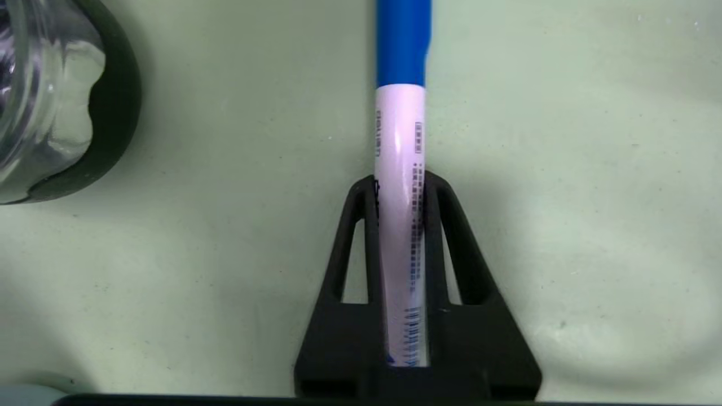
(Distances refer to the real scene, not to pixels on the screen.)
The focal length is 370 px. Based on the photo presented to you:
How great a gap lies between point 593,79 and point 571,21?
18 mm

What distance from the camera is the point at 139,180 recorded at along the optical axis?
12.3cm

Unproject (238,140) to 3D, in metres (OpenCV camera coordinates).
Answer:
(-0.041, -0.022, 0.120)

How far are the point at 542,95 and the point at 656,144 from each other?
37mm

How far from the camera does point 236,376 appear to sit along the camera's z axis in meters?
0.12

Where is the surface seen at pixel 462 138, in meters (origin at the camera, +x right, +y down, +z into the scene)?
(0.031, -0.021, 0.114)

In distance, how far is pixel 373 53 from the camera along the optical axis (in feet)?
0.38

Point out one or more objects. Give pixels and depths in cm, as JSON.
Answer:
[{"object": "marker", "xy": [401, 168], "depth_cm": 11.6}]

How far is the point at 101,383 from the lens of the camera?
12.5cm

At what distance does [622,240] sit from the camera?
0.369 ft

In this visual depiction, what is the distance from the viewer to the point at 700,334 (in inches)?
4.42

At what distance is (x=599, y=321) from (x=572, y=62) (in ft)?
0.26

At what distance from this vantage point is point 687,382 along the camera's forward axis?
114 mm

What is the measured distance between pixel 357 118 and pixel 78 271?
4.28 inches

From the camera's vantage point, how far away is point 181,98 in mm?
121
